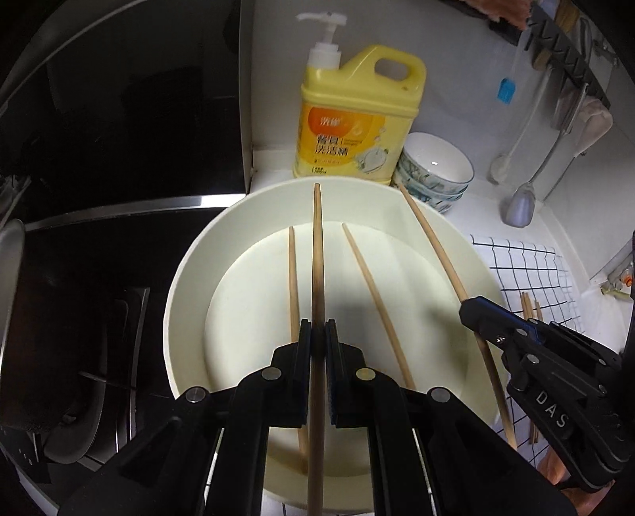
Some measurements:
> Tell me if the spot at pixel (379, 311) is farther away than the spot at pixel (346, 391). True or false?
True.
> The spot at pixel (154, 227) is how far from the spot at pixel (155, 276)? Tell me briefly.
I get 0.081 metres.
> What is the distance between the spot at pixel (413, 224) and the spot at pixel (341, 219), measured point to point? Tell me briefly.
About 0.083 metres.
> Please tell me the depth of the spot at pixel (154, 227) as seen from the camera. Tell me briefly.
0.277 metres or so.
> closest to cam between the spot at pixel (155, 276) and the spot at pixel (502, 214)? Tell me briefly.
The nearer one is the spot at pixel (155, 276).
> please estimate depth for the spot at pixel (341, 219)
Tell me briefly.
0.276 metres.
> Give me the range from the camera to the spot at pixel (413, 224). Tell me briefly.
Somewhere near 0.258 metres.
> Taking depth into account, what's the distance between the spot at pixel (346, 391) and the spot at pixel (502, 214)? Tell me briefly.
Around 0.543 metres.
